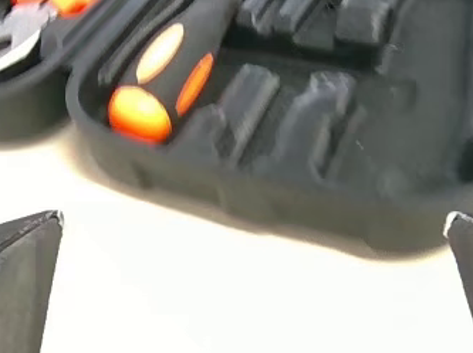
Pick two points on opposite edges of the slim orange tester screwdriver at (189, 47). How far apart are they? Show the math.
True size ≈ 2.2 cm
Endpoints: (164, 29), (212, 65)
Apparent size = √((212 - 164)² + (65 - 29)²) = 60 px
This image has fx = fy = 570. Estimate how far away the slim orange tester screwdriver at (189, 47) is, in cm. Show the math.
Depth = focal length · true size / apparent size = 570 · 2.2 / 60 = 20.9 cm
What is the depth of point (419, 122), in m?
0.193
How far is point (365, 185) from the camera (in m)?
0.174
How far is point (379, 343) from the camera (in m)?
0.151
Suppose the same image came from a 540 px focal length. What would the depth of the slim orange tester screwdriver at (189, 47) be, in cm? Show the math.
Depth = focal length · true size / apparent size = 540 · 2.2 / 60 = 19.8 cm
